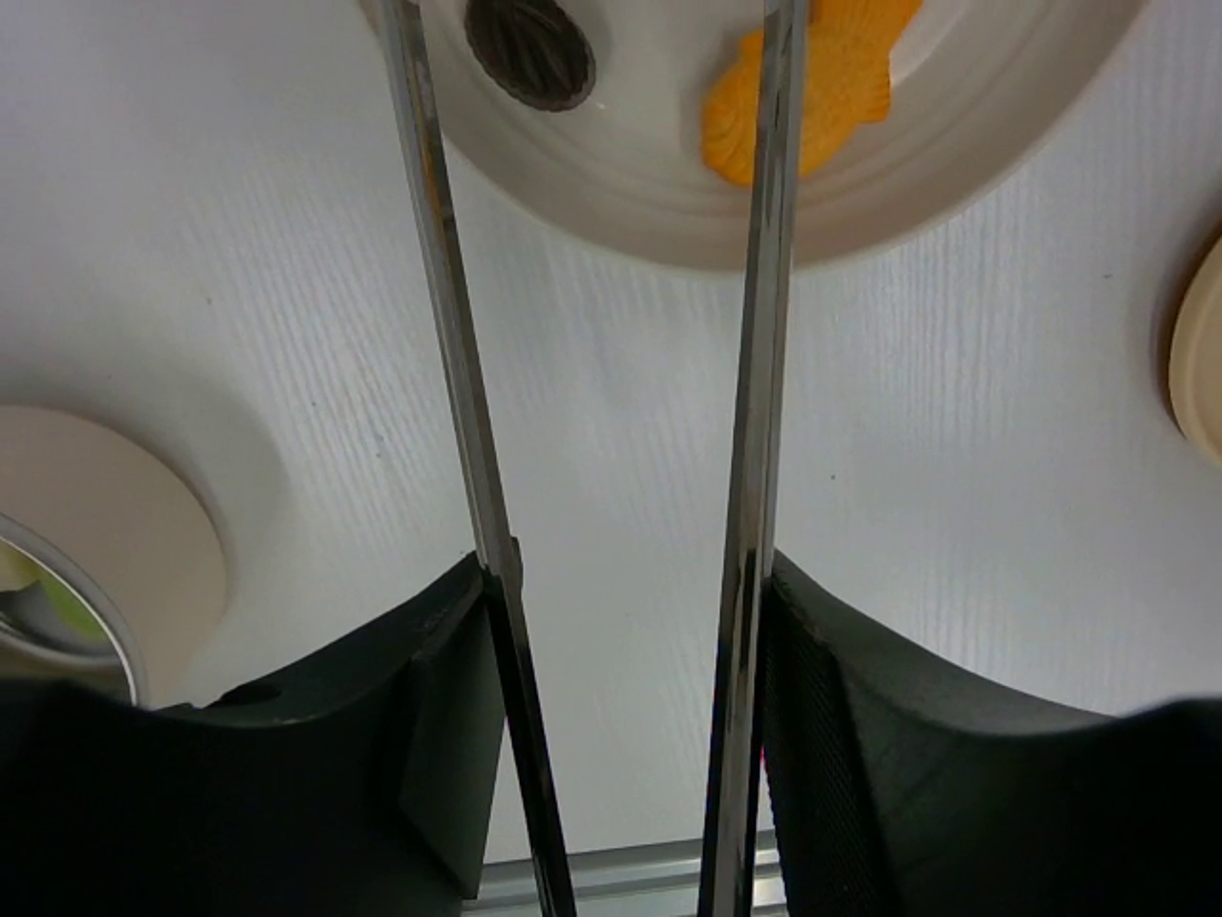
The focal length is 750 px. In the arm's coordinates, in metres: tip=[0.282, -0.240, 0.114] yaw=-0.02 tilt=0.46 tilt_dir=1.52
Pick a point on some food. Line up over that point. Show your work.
Food: at (850, 33)
Spot straight below the gripper: (623, 395)
Offset right in the image ≈ 0.057 m
Offset up in the image ≈ 0.100 m
Image right, in the arm's axes = (cos(yaw), sin(yaw)) = (cos(-0.02), sin(-0.02)) = (1.000, -0.020)
Image up, in the arm's axes = (-sin(yaw), cos(yaw)) = (0.020, 1.000)
Move = offset right × image right + offset up × image up = 0.057 × (1.000, -0.020) + 0.100 × (0.020, 1.000) = (0.059, 0.099) m
New position = tip + move = (0.282, -0.240) + (0.059, 0.099) = (0.341, -0.141) m
Length of the move = √(0.059² + 0.099²) = 0.115 m
Lined up already (within 0.02 m)? 0.115 ≥ 0.02, so no
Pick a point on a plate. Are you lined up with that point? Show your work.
Plate: at (986, 71)
Spot straight below the gripper: (623, 395)
Offset right in the image ≈ 0.096 m
Offset up in the image ≈ 0.092 m
Image right, in the arm's axes = (cos(yaw), sin(yaw)) = (cos(-0.02), sin(-0.02)) = (1.000, -0.020)
Image up, in the arm's axes = (-sin(yaw), cos(yaw)) = (0.020, 1.000)
Move = offset right × image right + offset up × image up = 0.096 × (1.000, -0.020) + 0.092 × (0.020, 1.000) = (0.098, 0.090) m
New position = tip + move = (0.282, -0.240) + (0.098, 0.090) = (0.380, -0.150) m
Length of the move = √(0.098² + 0.090²) = 0.133 m
Lined up (within 0.02 m)? 0.133 ≥ 0.02, so no
